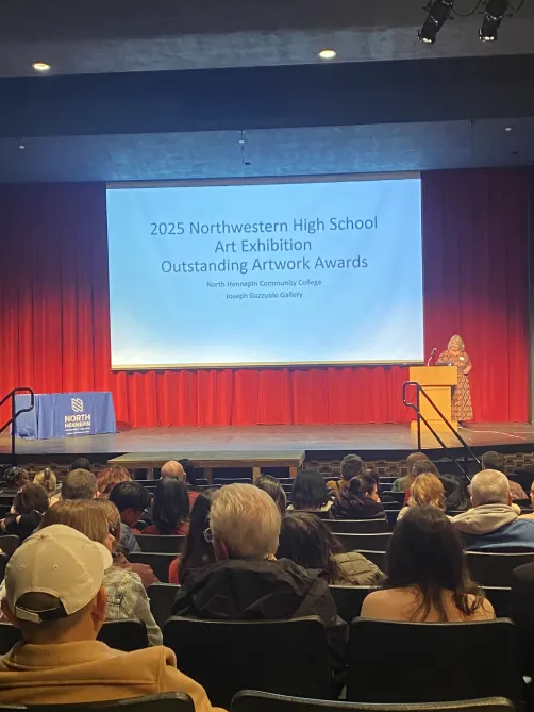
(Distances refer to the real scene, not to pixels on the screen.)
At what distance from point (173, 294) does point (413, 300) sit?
342 cm

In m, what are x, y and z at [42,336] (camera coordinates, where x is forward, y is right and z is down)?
(13.97, -3.47, -0.29)

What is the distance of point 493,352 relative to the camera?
13355 mm

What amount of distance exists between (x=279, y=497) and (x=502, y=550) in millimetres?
1220

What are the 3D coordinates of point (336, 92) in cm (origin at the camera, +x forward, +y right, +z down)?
(1052, 81, -305)

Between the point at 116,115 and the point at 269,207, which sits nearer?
the point at 116,115

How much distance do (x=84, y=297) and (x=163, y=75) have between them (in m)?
4.29

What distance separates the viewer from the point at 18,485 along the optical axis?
7.29 m

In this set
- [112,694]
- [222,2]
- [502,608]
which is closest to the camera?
[112,694]

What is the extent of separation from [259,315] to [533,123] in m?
4.47

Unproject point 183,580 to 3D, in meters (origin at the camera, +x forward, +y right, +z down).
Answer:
(2.79, -0.26, 0.70)

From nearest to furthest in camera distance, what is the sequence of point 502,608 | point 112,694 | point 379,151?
point 112,694, point 502,608, point 379,151

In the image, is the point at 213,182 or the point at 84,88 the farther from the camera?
the point at 213,182

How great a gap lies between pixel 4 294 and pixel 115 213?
2.32 m

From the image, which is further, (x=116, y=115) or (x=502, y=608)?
(x=116, y=115)

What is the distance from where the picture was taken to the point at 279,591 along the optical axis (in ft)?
8.17

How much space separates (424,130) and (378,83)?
0.83 m

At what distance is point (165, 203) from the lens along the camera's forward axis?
13.1 m

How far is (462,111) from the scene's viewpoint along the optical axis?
408 inches

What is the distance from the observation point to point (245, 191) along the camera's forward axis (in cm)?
1280

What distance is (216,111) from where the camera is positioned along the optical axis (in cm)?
1068

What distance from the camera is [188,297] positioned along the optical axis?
12987mm

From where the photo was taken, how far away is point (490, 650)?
86.8 inches
